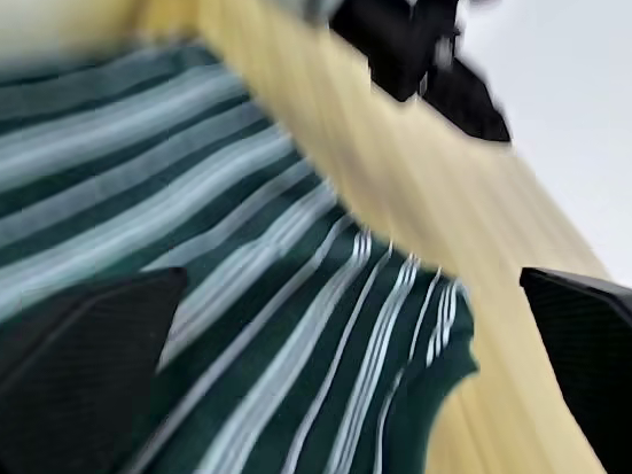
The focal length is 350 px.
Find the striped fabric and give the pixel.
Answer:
(234, 334)

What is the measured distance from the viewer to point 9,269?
0.486 feet

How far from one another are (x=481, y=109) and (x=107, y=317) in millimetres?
267

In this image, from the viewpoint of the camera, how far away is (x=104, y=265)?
0.17 meters

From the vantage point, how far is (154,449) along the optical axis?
13.8 centimetres

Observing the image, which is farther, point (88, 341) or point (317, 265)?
point (317, 265)

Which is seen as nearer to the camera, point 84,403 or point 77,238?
point 84,403

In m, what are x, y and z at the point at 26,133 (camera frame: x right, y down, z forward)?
(-0.148, -0.053, 0.183)

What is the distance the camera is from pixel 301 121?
1.181 ft

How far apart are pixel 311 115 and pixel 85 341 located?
345 mm

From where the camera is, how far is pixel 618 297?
0.06m

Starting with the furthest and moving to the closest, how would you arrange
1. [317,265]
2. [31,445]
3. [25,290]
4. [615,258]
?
[615,258]
[317,265]
[25,290]
[31,445]

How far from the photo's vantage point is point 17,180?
169mm

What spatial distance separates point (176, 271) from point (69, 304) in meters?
0.03

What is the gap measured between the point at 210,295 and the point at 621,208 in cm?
69.1

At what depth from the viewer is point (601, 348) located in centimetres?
6.2

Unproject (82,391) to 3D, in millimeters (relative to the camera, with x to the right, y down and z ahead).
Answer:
(-41, 27, 61)

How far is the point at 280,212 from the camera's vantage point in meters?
0.25
